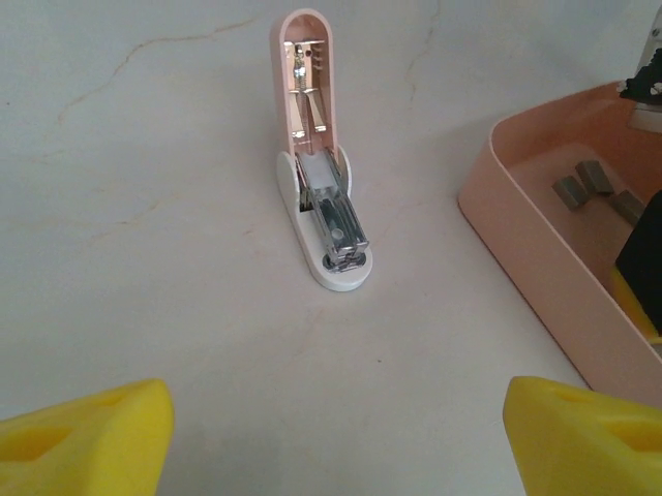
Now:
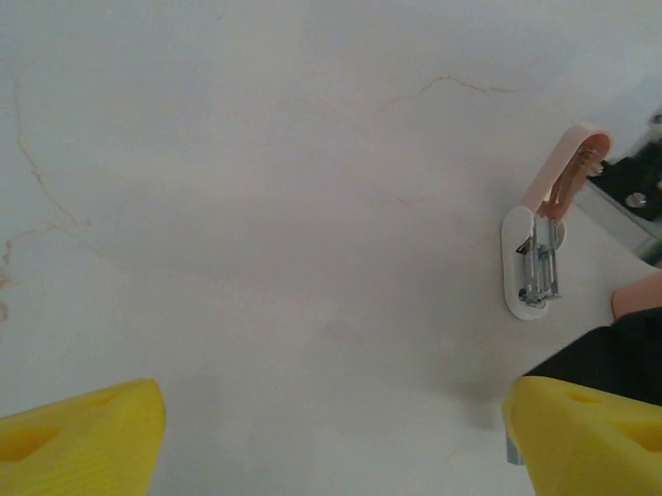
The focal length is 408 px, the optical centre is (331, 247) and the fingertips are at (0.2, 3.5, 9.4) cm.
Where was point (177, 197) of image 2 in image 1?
out of view
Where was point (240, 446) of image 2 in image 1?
out of view
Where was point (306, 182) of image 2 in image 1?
out of view
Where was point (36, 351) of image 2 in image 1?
out of view
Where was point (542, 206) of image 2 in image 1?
[300, 142]
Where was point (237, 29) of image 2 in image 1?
out of view
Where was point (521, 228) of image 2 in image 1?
[290, 180]
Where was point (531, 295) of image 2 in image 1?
[334, 258]
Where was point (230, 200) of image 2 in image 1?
out of view
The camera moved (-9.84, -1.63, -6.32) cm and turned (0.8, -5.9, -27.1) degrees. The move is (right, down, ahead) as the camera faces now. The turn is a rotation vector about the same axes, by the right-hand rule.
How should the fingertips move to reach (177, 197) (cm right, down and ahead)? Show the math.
Same point in image 1: out of view, so can't triangulate
Depth by eye ~ 19.9 cm
Right of the camera = (x - centre x) * depth / focal length = (177 - 331) * 19.9 / 408 = -7.5 cm
Down from the camera = (y - centre y) * depth / focal length = (197 - 247) * 19.9 / 408 = -2.4 cm
Offset = (right, down, depth) - fingertips = (-7.5, -2.4, 19.9) - (0.2, 3.5, 9.4) = (-7.7, -5.9, 10.5) cm
Would closing now pinch that exact spot? no
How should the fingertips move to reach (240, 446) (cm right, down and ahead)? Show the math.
Same point in image 1: out of view, so can't triangulate
Depth by eye ~ 17.0 cm
Right of the camera = (x - centre x) * depth / focal length = (240 - 331) * 17.0 / 408 = -3.8 cm
Down from the camera = (y - centre y) * depth / focal length = (446 - 247) * 17.0 / 408 = 8.3 cm
Offset = (right, down, depth) - fingertips = (-3.8, 8.3, 17.0) - (0.2, 3.5, 9.4) = (-4.0, 4.8, 7.6) cm
Would closing now pinch that exact spot? no
